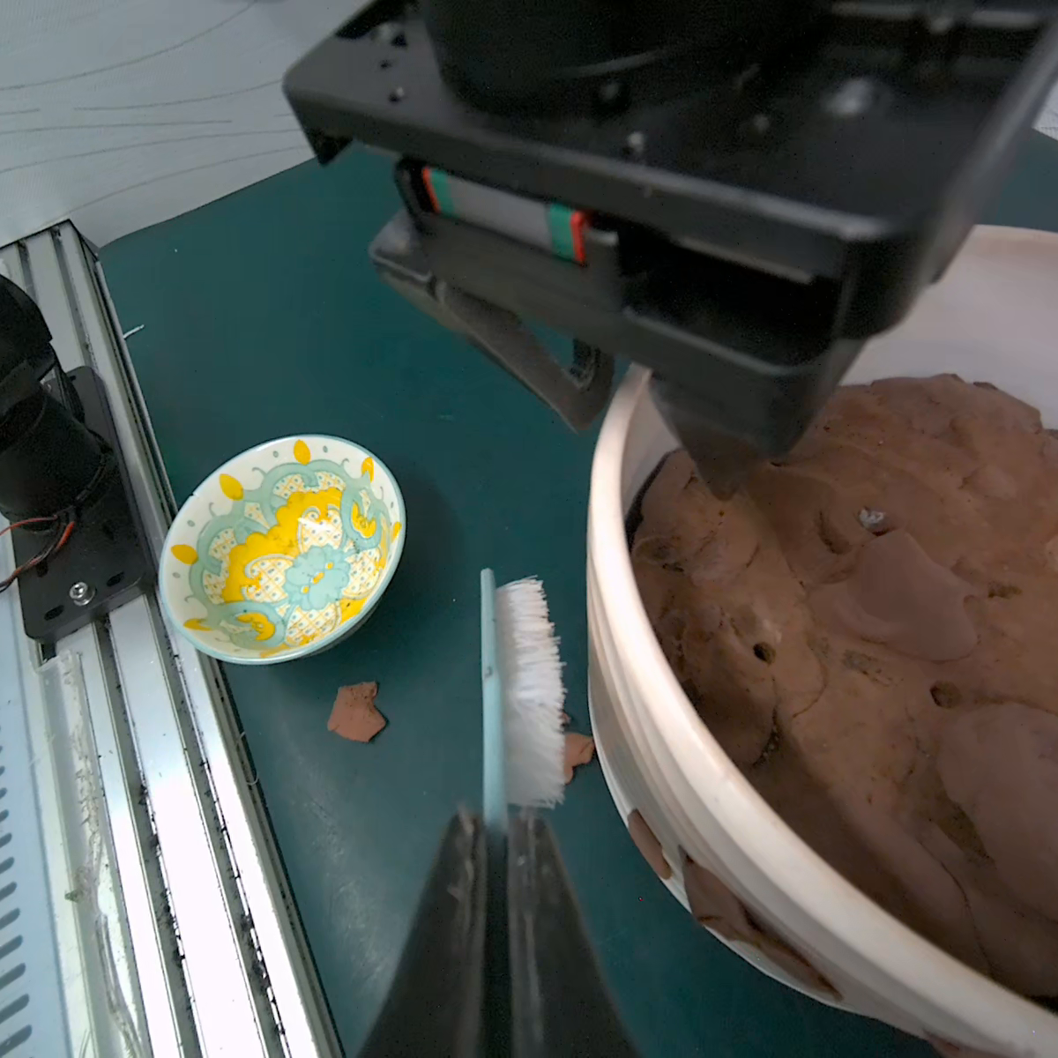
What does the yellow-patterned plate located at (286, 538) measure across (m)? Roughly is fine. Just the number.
0.13
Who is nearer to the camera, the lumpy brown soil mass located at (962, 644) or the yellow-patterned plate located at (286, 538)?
lumpy brown soil mass
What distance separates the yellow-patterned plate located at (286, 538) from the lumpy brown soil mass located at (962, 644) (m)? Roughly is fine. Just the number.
0.32
